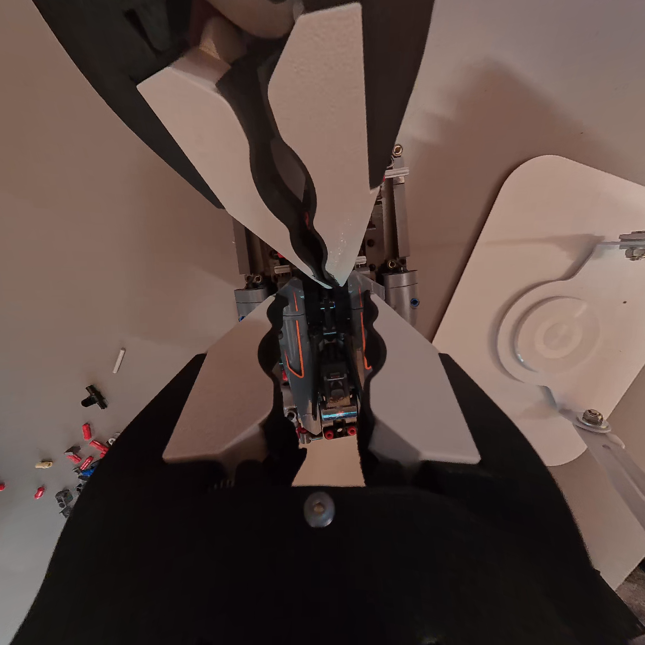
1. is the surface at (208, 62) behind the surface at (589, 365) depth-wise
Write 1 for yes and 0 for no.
0
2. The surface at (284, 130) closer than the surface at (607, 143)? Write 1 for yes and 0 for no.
1
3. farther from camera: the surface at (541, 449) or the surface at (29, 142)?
The surface at (541, 449) lies farther out.
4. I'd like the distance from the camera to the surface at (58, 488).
I'd estimate 271 millimeters.
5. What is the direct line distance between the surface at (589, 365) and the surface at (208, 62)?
It comes to 306 millimeters.
